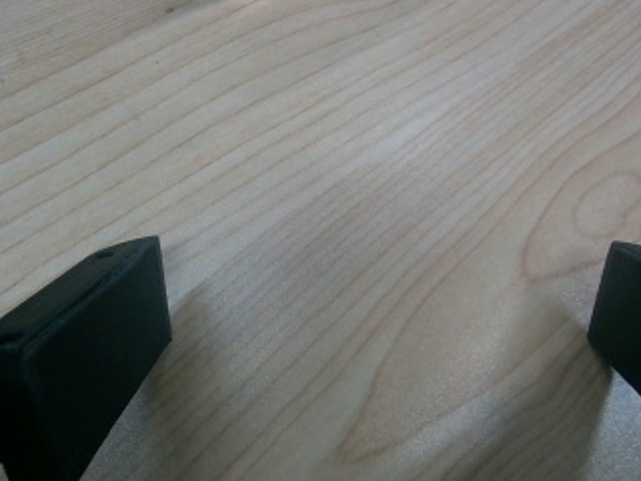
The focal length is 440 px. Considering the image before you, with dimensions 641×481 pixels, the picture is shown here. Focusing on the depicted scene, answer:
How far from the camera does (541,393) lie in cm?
9.1

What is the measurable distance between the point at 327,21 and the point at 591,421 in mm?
131

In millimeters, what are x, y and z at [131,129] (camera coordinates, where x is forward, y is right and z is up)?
(123, -53, 31)

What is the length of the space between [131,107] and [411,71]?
82 mm

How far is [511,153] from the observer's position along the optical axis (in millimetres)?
117

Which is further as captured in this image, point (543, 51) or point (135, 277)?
point (543, 51)

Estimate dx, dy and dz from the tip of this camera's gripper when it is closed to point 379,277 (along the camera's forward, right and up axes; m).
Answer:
(-0.010, 0.000, -0.001)

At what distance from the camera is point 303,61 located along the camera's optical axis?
0.132 m

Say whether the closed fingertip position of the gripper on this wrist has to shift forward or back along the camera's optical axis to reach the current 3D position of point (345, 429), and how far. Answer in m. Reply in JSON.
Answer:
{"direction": "back", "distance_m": 0.023}

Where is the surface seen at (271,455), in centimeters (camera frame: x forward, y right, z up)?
(8.8, -1.0, -4.4)

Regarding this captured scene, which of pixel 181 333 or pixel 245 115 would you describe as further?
pixel 245 115

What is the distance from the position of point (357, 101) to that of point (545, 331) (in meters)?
0.078

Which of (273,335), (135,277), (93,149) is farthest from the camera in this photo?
(93,149)

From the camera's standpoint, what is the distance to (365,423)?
0.295 ft

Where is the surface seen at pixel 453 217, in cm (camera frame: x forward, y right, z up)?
(10.9, 3.4, 0.6)

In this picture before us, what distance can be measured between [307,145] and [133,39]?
69 mm

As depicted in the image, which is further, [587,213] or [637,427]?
[587,213]

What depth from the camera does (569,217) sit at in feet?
0.355

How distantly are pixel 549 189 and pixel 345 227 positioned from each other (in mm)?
55

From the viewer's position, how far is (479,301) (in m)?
0.100

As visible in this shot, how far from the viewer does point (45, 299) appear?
6.7 centimetres

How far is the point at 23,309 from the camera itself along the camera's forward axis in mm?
65

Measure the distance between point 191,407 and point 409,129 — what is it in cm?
8.9

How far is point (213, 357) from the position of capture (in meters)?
0.097

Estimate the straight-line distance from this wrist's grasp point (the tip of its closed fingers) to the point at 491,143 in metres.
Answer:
0.048

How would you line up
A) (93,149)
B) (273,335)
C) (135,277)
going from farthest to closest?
(93,149), (273,335), (135,277)

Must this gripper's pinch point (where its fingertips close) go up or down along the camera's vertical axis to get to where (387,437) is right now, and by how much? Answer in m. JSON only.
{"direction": "down", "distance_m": 0.033}
